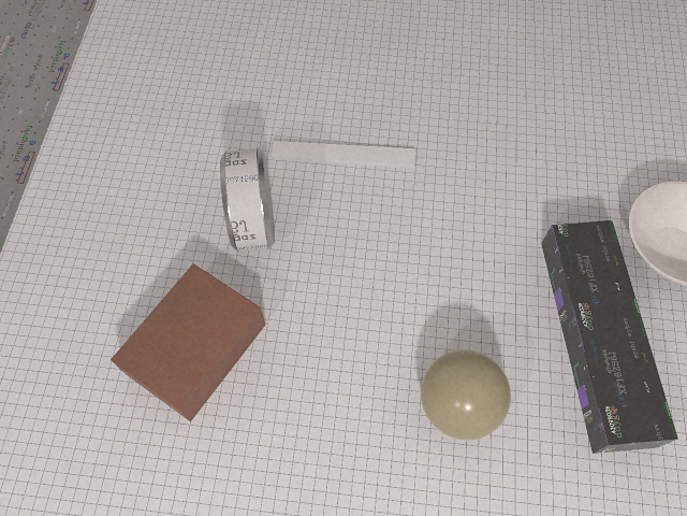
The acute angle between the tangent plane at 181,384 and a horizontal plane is 0°.
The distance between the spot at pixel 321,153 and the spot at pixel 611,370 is 31.5 cm.
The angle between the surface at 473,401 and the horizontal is 23°.
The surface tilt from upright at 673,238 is 90°.
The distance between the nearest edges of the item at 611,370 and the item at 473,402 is 6.3 cm.
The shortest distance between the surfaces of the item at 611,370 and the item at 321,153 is 13.5 cm.
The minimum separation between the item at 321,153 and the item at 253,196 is 3.6 cm.
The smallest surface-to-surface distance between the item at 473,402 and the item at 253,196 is 16.4 cm.
